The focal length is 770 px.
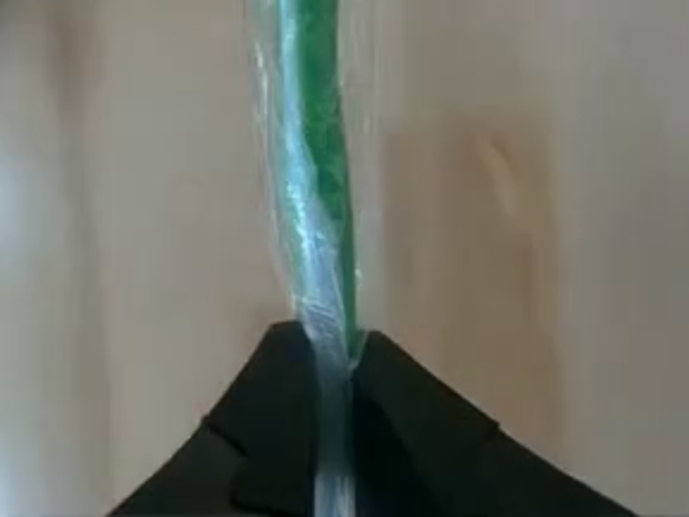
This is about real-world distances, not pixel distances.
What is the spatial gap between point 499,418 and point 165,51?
0.14 meters

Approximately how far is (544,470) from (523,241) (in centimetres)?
12.4

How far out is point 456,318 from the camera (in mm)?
196

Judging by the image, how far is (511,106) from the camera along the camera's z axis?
18.8 centimetres

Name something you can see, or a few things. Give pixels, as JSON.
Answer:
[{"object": "green plastic-wrapped toothbrush", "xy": [311, 148]}]

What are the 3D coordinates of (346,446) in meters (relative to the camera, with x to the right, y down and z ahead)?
(0.000, 0.022, 0.092)

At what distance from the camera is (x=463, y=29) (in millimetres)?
191

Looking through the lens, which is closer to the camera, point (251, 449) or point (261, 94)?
point (251, 449)

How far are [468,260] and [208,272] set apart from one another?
2.89 inches

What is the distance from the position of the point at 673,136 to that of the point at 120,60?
151 millimetres

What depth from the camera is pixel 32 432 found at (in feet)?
0.80

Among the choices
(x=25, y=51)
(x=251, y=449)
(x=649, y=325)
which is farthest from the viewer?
(x=25, y=51)

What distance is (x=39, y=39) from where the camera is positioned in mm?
236

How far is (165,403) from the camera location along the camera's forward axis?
0.743ft

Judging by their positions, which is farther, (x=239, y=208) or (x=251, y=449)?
(x=239, y=208)

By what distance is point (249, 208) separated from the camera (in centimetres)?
21.3

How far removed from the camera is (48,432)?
24.2cm

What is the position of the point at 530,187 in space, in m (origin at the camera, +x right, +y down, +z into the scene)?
(0.043, -0.017, 0.188)
